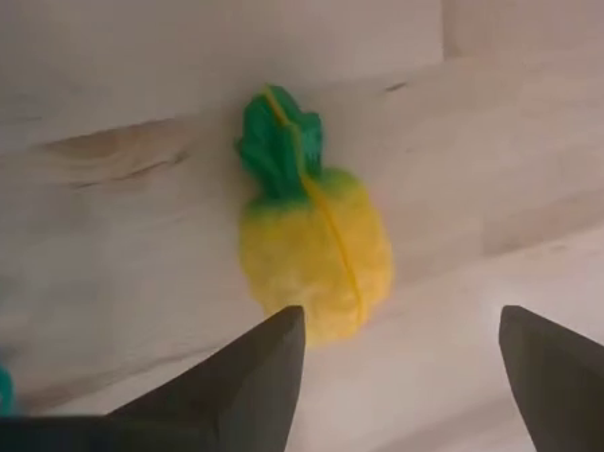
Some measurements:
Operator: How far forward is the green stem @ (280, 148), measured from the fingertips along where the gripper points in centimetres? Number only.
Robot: 3.3
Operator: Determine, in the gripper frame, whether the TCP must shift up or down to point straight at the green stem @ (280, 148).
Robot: up
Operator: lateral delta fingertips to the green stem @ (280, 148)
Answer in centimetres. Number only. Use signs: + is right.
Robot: -3.6
